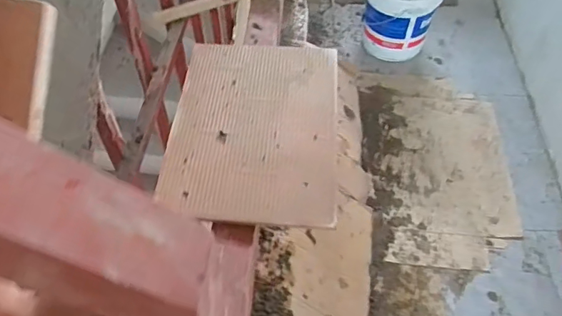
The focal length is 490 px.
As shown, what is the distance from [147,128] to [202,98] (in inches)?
3.74

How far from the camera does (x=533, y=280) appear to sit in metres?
1.508

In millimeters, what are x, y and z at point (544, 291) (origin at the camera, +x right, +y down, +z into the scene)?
(787, 398, 1507)

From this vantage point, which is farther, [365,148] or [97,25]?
[365,148]

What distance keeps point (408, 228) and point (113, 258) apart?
146.6 centimetres

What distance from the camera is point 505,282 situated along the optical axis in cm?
150.1

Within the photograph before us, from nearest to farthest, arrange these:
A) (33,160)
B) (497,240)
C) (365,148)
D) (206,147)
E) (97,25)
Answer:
(33,160)
(97,25)
(206,147)
(497,240)
(365,148)

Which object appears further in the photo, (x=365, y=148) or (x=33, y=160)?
(x=365, y=148)

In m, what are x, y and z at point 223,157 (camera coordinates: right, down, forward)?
(-0.071, -0.001, 0.593)

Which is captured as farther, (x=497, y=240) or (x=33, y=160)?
(x=497, y=240)

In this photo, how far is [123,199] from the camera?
0.790 feet

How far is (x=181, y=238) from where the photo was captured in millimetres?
261

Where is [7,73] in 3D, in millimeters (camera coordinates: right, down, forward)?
(-157, -48, 271)

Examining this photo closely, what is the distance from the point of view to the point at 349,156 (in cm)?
163.1

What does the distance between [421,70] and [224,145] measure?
1.648 m

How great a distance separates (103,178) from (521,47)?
2.174m

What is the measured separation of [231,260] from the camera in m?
0.519

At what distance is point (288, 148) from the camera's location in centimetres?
59.5

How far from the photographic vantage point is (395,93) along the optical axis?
2.005 m

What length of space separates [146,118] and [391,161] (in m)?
1.265

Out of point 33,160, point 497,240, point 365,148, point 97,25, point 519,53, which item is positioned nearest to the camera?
point 33,160

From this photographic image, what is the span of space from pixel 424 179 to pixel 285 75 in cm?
114.4

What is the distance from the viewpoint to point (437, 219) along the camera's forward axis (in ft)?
5.382
